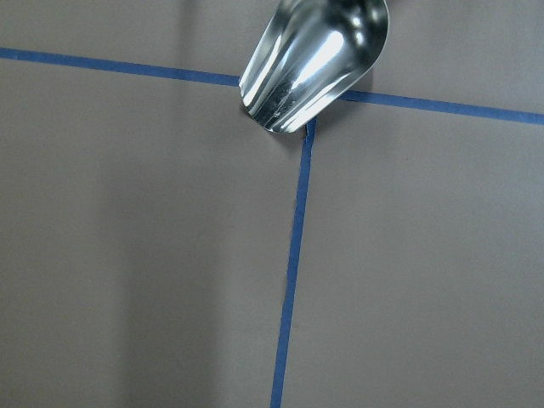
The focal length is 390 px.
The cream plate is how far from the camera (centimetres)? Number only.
not in the image
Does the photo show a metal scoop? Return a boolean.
true
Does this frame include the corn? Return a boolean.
false
